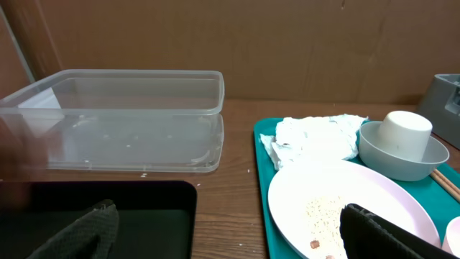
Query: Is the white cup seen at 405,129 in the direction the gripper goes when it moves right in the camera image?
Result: yes
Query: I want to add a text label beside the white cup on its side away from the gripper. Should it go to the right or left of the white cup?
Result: right
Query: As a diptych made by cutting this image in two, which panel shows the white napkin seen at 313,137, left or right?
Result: right
